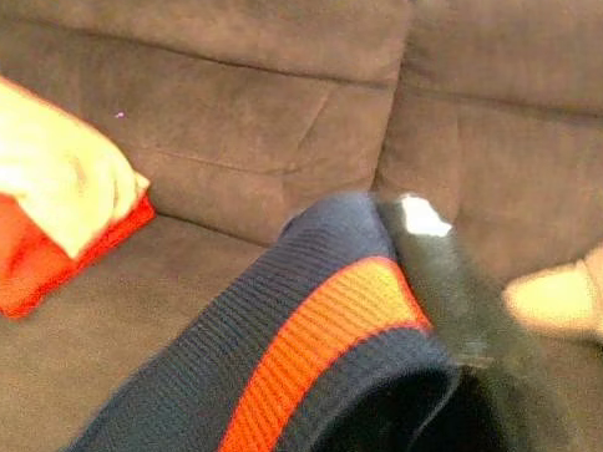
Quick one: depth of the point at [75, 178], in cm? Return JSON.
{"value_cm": 81.2}
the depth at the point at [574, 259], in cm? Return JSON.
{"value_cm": 76.2}
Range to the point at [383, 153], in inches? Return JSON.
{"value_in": 34.1}
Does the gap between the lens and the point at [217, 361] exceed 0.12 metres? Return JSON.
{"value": false}
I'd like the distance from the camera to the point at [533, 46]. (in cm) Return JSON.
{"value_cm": 78.6}
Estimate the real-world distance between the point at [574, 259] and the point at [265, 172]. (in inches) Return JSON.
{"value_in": 20.2}
